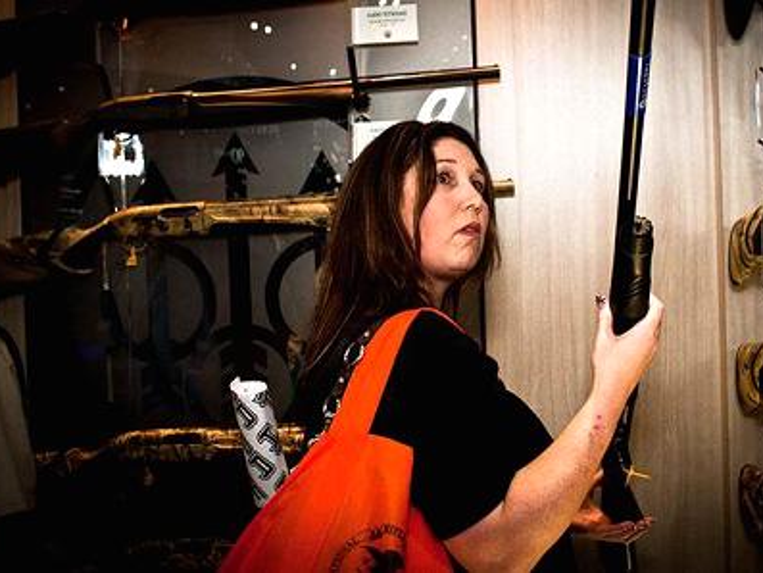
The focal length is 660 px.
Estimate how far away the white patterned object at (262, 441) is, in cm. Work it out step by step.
Endpoints: (235, 377), (263, 505)
True span ≈ 20.2 cm
Span in pixels = √((263 - 235)² + (505 - 377)²) = 131 px
Distance from the camera = focal length · true span / span in pixels = 660 · 20.2 / 131 = 101.8 cm
